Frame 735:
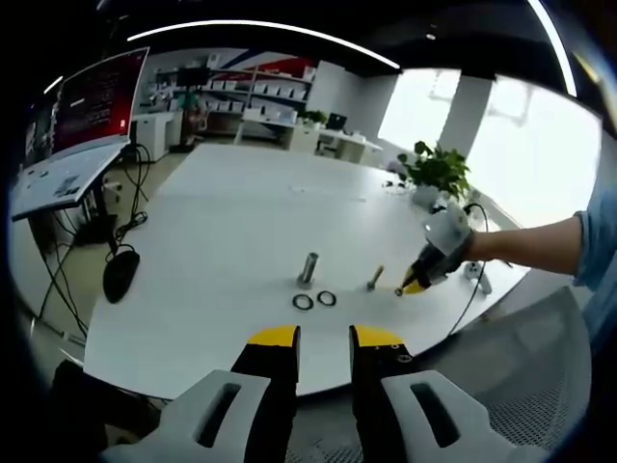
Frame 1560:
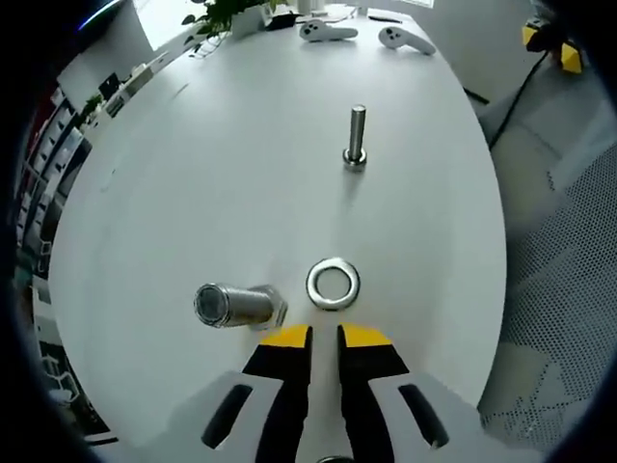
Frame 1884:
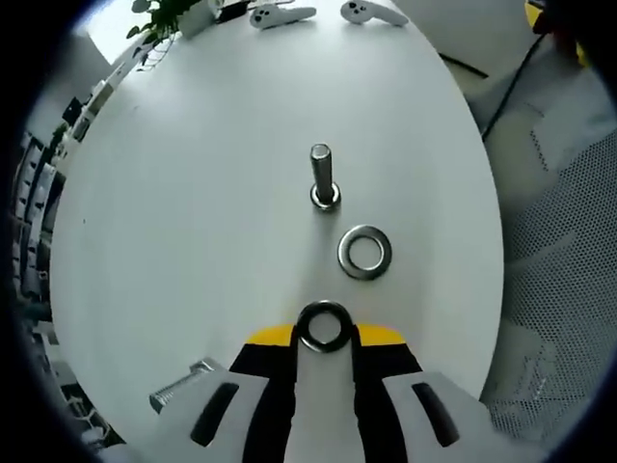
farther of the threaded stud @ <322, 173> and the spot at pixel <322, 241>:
spot at pixel <322, 241>
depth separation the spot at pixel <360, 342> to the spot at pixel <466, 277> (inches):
1.8
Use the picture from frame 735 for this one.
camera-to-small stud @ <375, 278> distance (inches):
15.3
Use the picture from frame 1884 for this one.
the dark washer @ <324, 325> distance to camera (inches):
5.0
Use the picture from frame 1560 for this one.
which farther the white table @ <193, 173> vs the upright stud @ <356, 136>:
white table
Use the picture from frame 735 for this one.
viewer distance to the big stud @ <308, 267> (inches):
13.4
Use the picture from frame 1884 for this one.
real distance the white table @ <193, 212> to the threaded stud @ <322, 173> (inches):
4.9
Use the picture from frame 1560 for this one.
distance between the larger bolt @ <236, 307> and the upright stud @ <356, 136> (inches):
5.1
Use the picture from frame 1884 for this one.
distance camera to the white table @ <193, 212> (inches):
5.9
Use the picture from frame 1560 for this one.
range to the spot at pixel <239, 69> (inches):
10.9
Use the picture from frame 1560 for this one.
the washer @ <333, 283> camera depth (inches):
5.4
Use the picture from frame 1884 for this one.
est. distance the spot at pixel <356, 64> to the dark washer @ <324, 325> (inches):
10.8
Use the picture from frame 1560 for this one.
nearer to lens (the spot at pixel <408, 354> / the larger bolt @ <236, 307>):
larger bolt @ <236, 307>
